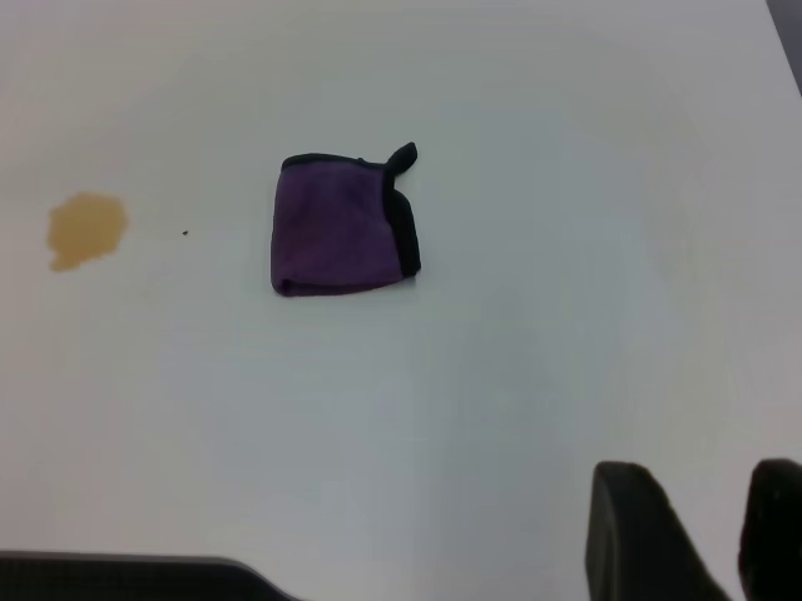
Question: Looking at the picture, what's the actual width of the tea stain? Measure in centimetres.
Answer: 6.1 centimeters

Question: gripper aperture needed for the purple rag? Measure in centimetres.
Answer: 10.6 centimeters

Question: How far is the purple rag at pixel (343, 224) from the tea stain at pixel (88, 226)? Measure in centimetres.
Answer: 20.0 centimeters

